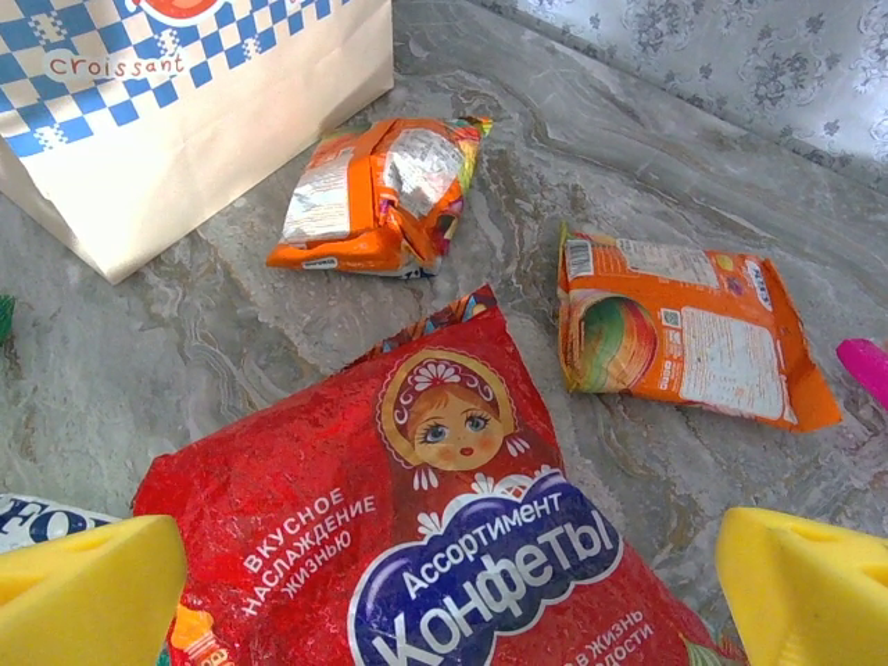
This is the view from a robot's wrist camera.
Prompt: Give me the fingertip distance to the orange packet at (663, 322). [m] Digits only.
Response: 0.257

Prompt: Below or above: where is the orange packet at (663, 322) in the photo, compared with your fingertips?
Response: above

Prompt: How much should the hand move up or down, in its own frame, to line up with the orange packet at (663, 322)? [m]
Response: 0.056 down

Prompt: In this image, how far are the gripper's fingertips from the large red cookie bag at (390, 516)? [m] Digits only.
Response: 0.150

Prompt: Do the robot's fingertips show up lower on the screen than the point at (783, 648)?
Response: no

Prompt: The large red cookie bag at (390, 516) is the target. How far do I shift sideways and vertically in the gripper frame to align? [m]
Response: 0.025 to the left, 0.100 down

